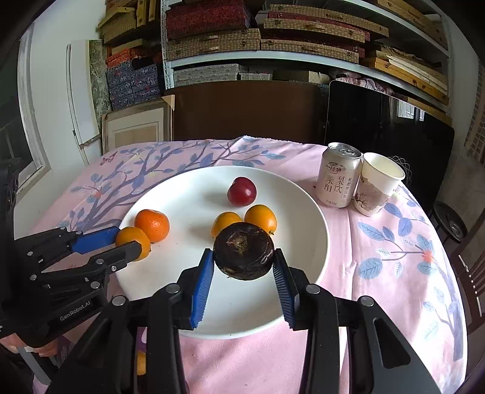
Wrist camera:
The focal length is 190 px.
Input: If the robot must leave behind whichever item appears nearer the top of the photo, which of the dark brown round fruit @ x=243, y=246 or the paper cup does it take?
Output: the dark brown round fruit
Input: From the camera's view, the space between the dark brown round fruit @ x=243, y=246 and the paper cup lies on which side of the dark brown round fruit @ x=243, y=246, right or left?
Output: right
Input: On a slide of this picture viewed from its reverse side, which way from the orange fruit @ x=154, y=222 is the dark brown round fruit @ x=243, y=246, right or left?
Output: left
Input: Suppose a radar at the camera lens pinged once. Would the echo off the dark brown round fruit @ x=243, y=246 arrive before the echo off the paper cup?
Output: yes
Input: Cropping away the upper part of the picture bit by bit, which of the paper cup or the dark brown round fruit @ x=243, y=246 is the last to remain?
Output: the dark brown round fruit
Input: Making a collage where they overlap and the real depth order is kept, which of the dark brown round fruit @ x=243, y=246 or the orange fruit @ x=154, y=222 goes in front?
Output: the dark brown round fruit
